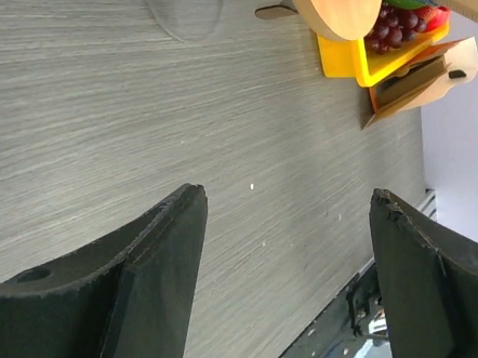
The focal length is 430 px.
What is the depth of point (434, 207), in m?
0.903
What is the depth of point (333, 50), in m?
0.489
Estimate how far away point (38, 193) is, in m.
0.247
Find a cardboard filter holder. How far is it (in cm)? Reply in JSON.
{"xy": [450, 64], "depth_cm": 60.9}
